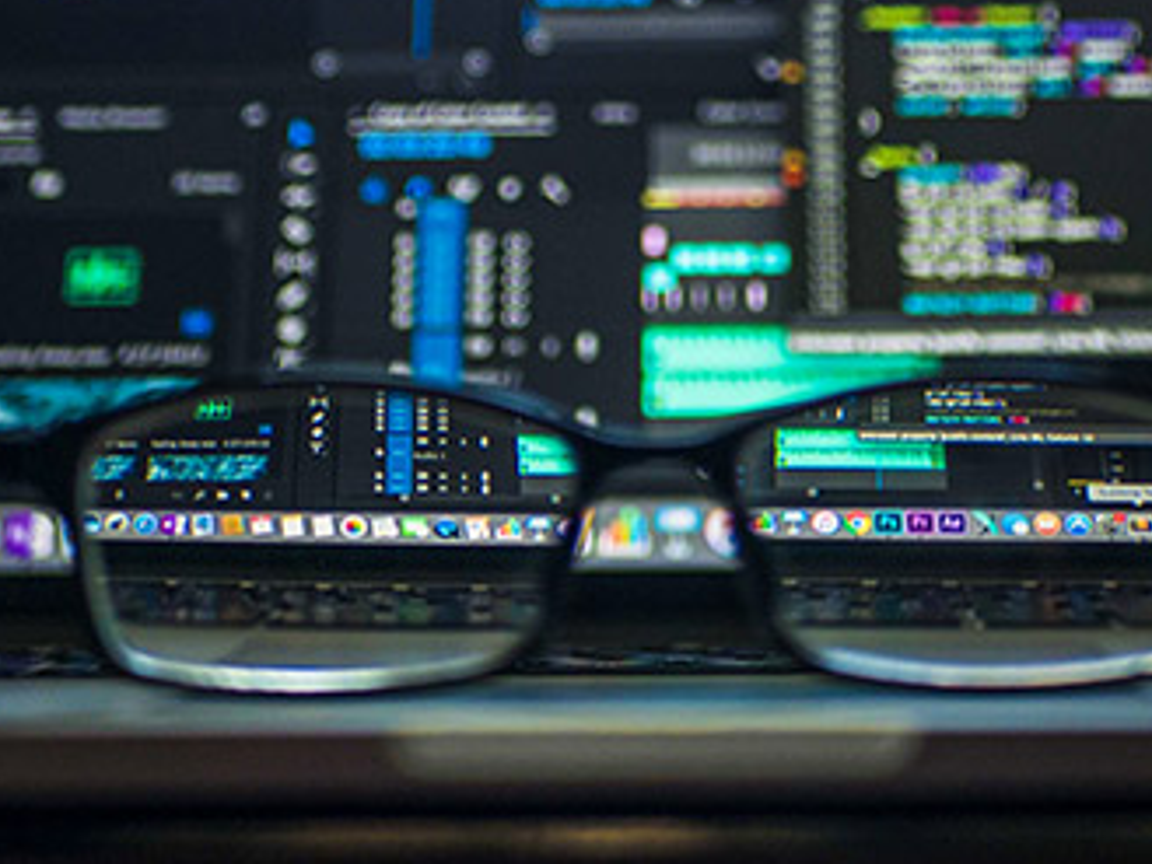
How much distance separates the camera from the eyeglasses, in centimeters?
=> 12.1
How much distance separates the camera from the spot at pixel <386, 589>, in centimeters?
=> 11.9
How much distance separates the camera from the glasses lens at <323, 536>, in centimeters?
=> 12.0
